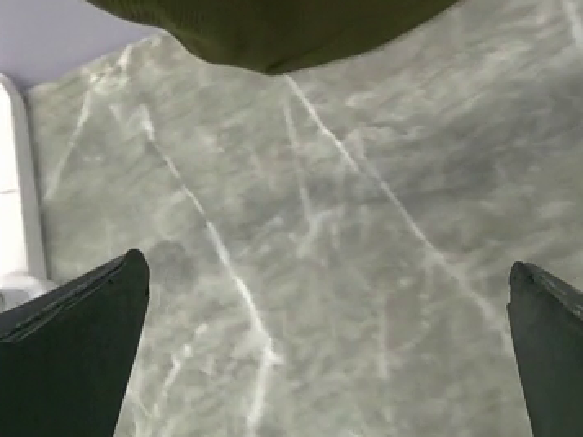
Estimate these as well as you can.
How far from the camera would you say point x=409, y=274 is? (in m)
It's roughly 0.375 m from the lens.
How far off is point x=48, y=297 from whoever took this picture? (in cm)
Looks like 12.1 cm.
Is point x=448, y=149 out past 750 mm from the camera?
nope
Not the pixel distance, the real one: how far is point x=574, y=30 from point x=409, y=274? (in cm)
Looks like 20.2 cm.
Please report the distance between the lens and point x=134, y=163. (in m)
Depth: 0.449 m.
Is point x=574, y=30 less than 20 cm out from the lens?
nope
